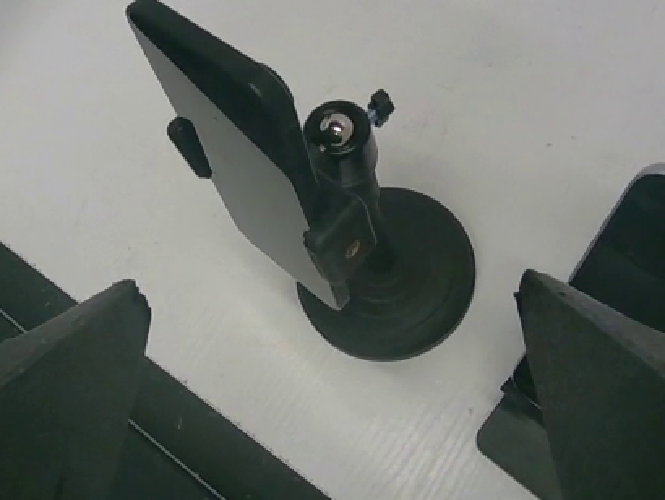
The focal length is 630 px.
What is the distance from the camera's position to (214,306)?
418 millimetres

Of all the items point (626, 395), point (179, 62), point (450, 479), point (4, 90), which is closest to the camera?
point (626, 395)

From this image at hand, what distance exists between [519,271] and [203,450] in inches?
8.63

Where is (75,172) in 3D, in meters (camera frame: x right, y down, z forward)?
(-0.197, -0.059, 0.481)

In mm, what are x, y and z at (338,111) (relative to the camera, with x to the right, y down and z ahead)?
(2, -55, 247)

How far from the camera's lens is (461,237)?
1.294 ft

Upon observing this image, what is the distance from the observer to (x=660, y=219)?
8.83 inches

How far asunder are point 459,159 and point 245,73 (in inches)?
11.13

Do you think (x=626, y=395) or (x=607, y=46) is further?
(x=607, y=46)

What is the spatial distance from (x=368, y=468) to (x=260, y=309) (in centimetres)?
11.8

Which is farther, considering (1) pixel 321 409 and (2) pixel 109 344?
(1) pixel 321 409

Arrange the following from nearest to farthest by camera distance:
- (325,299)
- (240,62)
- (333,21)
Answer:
(240,62) < (325,299) < (333,21)

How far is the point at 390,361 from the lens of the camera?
0.379m

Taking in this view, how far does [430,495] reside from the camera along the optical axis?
0.352 m

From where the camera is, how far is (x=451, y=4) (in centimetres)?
47.7

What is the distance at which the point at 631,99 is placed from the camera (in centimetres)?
41.9

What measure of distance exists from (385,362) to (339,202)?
0.630 feet

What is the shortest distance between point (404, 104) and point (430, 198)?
3.24 inches

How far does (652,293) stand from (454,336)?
15.2 centimetres

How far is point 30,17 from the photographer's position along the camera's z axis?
56.0 centimetres

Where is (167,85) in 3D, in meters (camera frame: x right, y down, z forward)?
(-0.056, -0.056, 0.214)

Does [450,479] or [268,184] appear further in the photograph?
[450,479]

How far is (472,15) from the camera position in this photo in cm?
46.9
